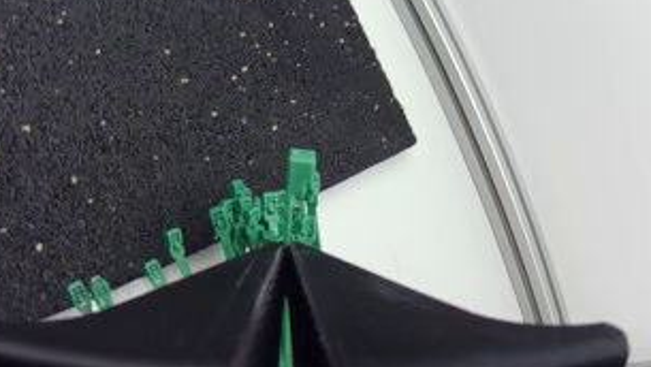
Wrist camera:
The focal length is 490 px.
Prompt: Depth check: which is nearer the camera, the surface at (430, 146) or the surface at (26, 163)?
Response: The surface at (26, 163).

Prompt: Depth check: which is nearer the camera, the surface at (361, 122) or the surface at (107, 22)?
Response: The surface at (107, 22).

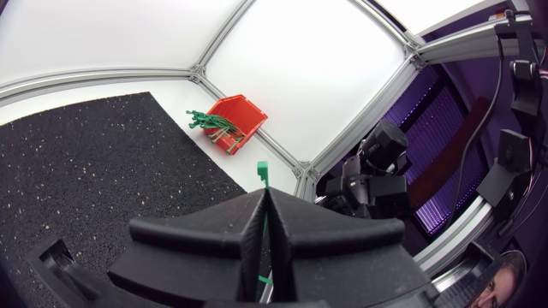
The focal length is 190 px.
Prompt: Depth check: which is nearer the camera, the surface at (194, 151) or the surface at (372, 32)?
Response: The surface at (194, 151).

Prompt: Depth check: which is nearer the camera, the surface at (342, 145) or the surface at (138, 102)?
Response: The surface at (138, 102).

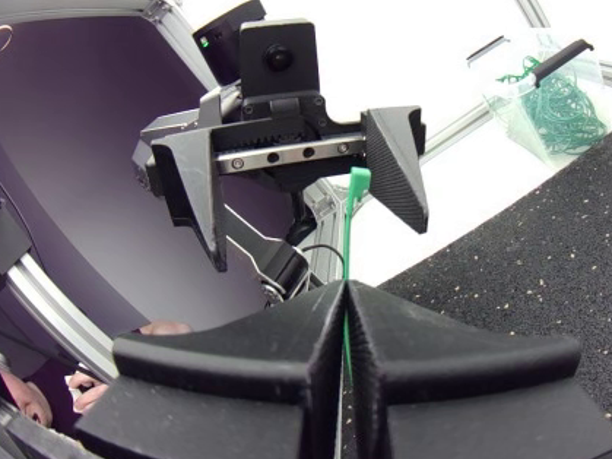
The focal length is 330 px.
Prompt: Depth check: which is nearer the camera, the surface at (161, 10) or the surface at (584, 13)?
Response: The surface at (584, 13).

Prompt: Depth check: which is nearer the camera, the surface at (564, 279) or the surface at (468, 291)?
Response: The surface at (564, 279).

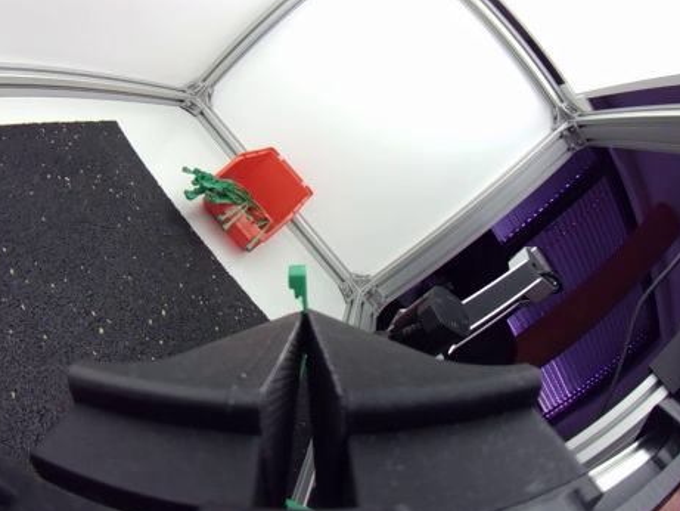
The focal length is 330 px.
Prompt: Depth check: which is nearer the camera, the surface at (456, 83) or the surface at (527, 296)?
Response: The surface at (527, 296).

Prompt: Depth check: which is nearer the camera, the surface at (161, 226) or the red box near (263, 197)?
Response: The surface at (161, 226).

